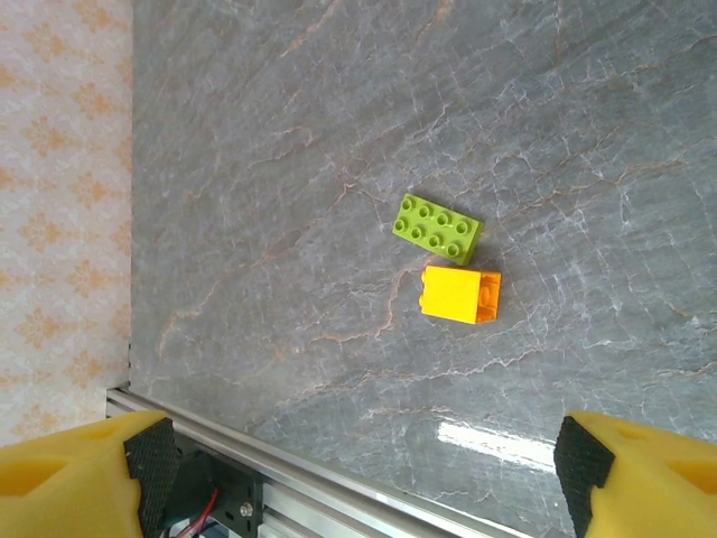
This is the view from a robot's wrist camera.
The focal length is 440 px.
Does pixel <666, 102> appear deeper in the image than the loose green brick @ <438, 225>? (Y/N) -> N
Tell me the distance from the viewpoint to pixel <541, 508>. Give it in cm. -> 27cm
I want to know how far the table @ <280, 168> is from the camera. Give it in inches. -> 17in
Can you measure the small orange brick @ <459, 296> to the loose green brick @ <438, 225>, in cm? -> 6cm
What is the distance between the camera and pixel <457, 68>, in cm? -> 31cm
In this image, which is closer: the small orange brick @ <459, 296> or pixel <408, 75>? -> the small orange brick @ <459, 296>
